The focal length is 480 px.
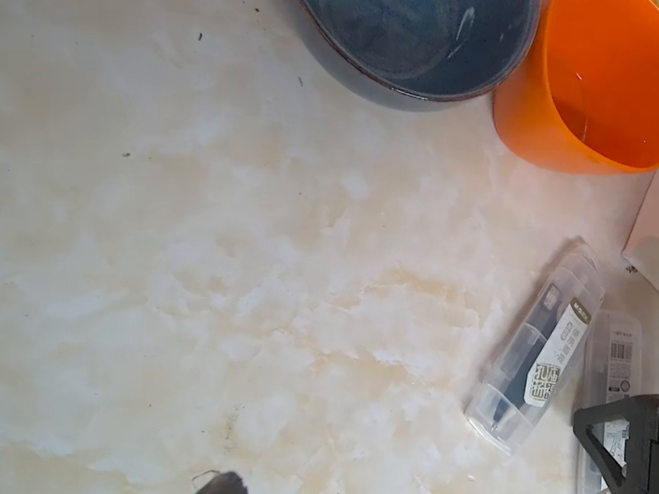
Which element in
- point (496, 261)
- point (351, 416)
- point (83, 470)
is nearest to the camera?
point (83, 470)

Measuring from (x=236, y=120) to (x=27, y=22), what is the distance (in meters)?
0.087

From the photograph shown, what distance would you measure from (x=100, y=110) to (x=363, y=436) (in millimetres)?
196

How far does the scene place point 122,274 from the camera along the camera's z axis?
25.5cm

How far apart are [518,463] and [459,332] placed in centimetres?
9.0

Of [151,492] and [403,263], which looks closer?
[151,492]

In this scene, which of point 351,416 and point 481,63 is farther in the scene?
point 351,416

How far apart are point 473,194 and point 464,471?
0.160 metres

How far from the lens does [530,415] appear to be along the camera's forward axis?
0.278 meters

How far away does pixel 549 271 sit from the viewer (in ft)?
1.007

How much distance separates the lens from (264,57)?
27.5 cm

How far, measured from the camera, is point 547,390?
281 mm

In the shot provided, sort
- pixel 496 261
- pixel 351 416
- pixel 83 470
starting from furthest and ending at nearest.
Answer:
pixel 496 261 > pixel 351 416 > pixel 83 470

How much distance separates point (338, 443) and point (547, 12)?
243 mm

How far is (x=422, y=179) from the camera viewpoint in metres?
0.291

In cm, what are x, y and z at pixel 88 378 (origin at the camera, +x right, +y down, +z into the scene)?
(-9.7, 5.3, 25.1)

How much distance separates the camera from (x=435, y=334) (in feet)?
0.937

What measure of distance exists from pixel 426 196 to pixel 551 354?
0.405 ft

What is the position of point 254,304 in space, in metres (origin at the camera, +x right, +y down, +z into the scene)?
(-0.033, 0.027, 0.266)

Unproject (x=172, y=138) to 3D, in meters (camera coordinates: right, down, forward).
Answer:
(-0.069, -0.049, 0.263)

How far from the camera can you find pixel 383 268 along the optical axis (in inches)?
11.09

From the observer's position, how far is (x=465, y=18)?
27.5 cm

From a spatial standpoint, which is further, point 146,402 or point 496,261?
point 496,261
